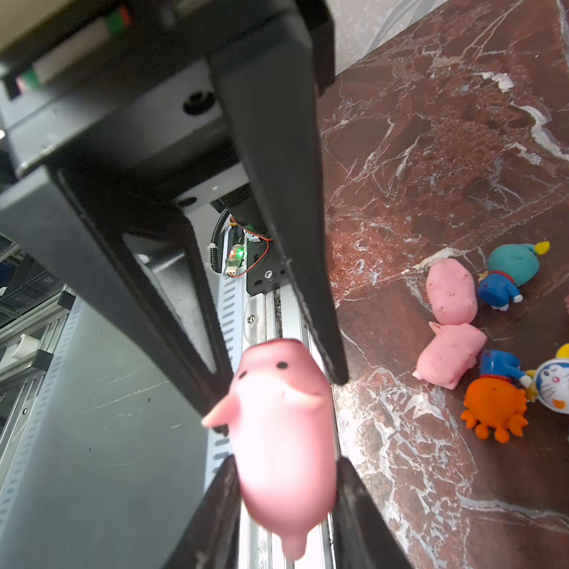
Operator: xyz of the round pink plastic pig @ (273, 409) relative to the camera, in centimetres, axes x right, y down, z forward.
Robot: (-0.2, 2.9, 7.9)
